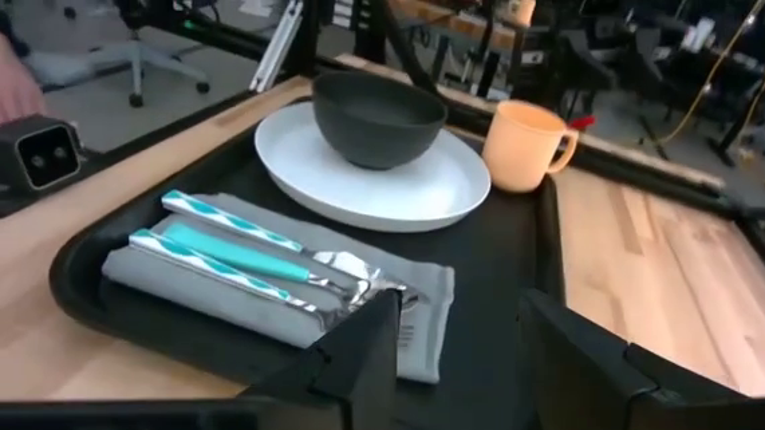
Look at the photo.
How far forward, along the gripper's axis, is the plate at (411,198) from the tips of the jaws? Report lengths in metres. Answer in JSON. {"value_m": 0.341}
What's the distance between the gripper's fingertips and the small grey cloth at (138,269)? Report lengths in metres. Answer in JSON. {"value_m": 0.263}
